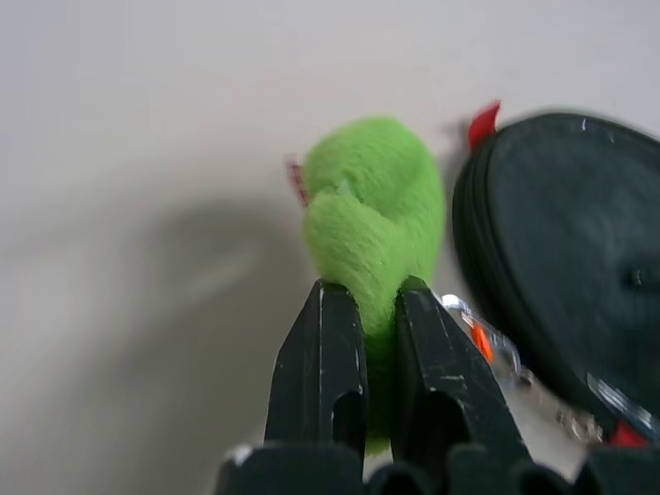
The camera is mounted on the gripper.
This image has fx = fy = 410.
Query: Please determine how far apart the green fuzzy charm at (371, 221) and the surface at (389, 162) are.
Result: 0.9 inches
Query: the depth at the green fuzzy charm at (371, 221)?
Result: 3.3 inches
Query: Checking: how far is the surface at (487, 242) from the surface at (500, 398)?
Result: 3.9 inches
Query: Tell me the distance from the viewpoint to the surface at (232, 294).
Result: 5.0 inches
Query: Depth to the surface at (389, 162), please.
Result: 4.0 inches
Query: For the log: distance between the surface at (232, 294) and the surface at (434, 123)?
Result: 5.3 inches
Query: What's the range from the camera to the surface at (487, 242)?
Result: 6.0 inches
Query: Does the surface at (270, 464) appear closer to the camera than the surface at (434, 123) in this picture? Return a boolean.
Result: true
